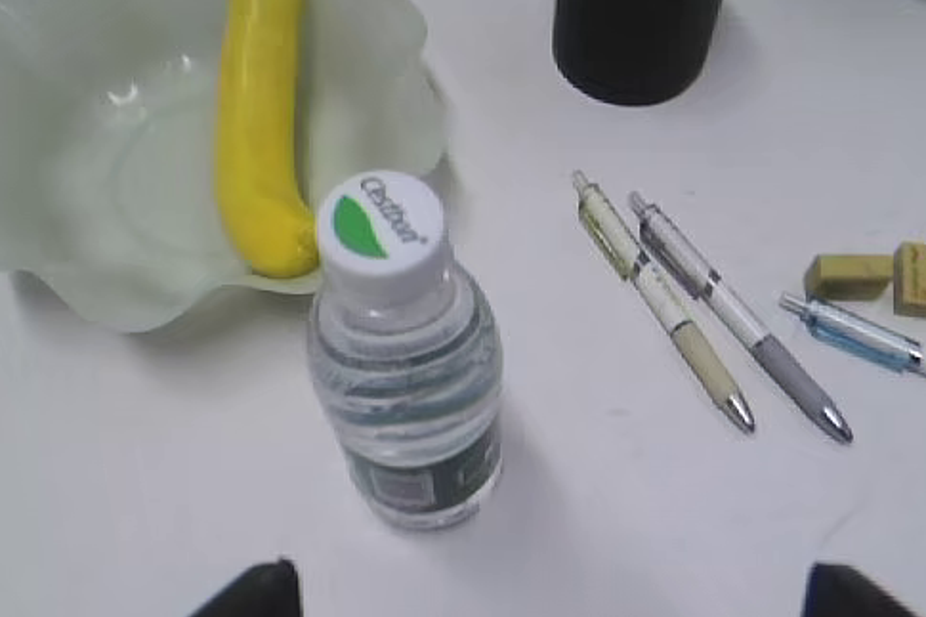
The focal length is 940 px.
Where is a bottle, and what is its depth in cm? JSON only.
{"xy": [401, 340], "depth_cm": 24.5}
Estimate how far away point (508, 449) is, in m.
0.38
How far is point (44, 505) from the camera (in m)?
0.37
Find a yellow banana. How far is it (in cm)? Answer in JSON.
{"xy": [266, 216], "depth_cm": 37.5}
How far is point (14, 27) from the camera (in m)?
0.41
